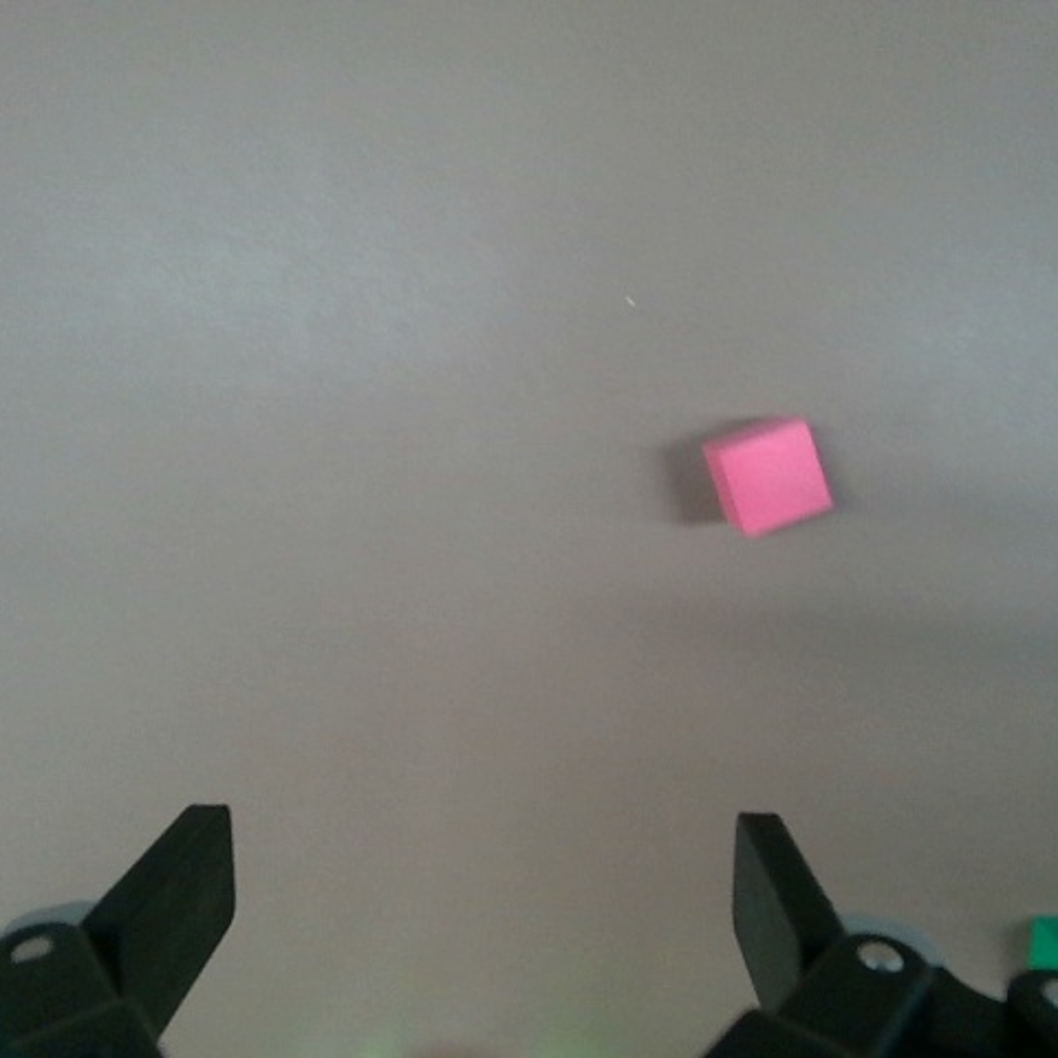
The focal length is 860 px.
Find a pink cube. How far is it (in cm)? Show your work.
Pixel: (768, 474)
Opposite edges: (717, 493), (818, 459)
Size in the image = √((818 - 717)² + (493 - 459)²) = 107 px
Actual size ≈ 6.7 cm
Depth = focal length × actual size / size in the image = 860 × 6.7 / 107 = 53.9 cm
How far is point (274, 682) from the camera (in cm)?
64.8
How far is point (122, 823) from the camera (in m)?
0.673
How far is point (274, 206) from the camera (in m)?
0.582
